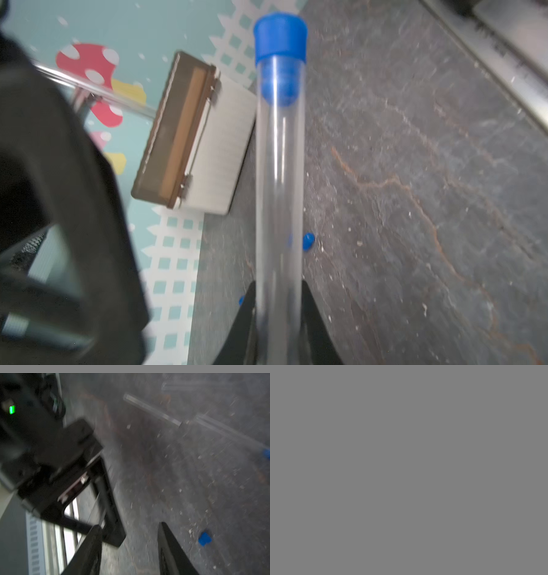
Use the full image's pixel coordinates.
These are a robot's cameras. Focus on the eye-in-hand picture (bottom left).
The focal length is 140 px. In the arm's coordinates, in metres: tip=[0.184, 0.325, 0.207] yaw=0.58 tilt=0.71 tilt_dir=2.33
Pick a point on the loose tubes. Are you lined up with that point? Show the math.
Loose tubes: at (152, 409)
Where the gripper would land if lowered vertically: (143, 506)
Error right in the image ≈ 0.024 m
Error up in the image ≈ 0.204 m
Image right, in the arm's axes = (cos(yaw), sin(yaw)) = (cos(0.58), sin(0.58)) = (0.836, 0.548)
Image up, in the arm's axes = (-sin(yaw), cos(yaw)) = (-0.548, 0.836)
Move = error right * image right + error up * image up = 0.024 * (0.836, 0.548) + 0.204 * (-0.548, 0.836) = (-0.092, 0.184) m
Target = tip + move = (0.184, 0.325) + (-0.092, 0.184) = (0.092, 0.509) m
Length of the move = sqrt((-0.092)^2 + 0.184^2) = 0.206 m
Lined up (within 0.02 m)? 0.206 >= 0.02, so no
